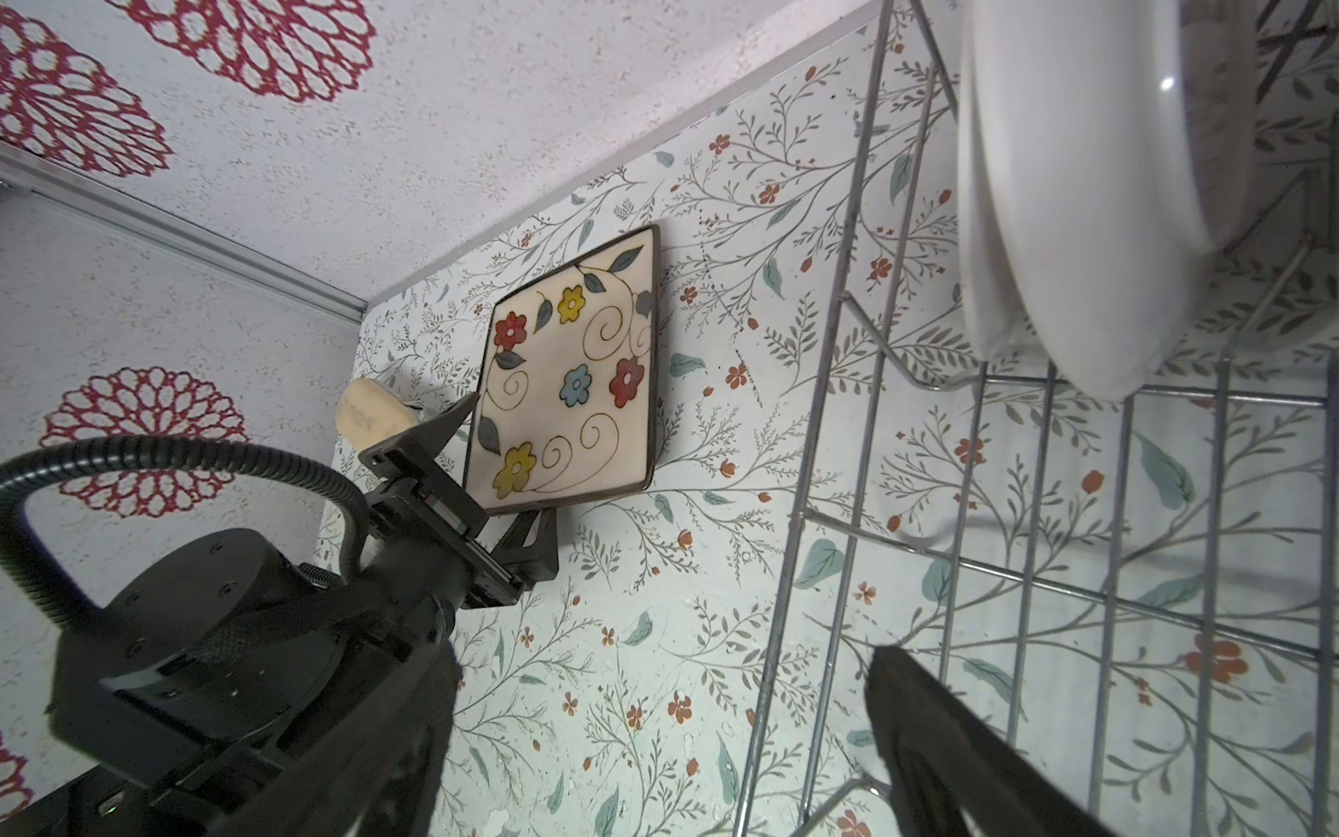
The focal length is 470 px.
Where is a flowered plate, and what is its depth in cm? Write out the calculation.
Pixel: (560, 440)
Opposite edges: (558, 504), (564, 265)
Size in the image = √((564 − 558)² + (504 − 265)²) = 239 px
True size ≈ 20.9 cm
Depth = focal length × true size ÷ size in the image = 470 × 20.9 ÷ 239 = 41.1 cm
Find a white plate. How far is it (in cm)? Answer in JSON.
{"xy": [1090, 181], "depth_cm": 11.6}
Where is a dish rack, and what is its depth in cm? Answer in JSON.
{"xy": [1141, 608], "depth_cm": 17.5}
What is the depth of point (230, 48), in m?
0.405
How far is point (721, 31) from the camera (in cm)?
39.6
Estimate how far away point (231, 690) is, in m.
0.172
